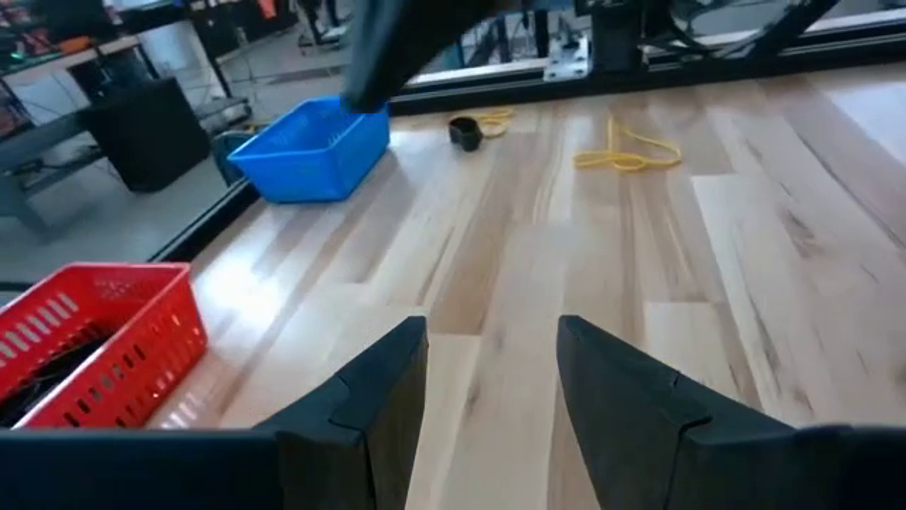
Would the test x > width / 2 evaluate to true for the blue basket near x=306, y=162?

No

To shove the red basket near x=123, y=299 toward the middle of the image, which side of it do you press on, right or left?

Left

